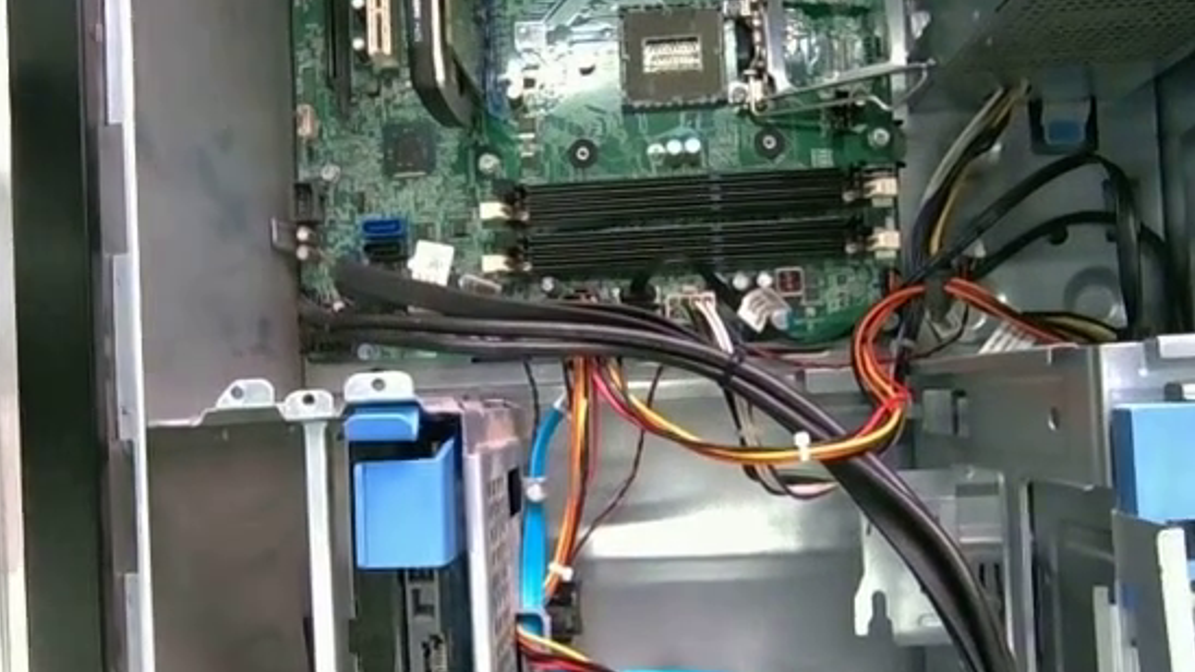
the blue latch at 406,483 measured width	2.6 centimetres
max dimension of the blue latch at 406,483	4.0 centimetres
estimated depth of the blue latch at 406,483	21.1 centimetres
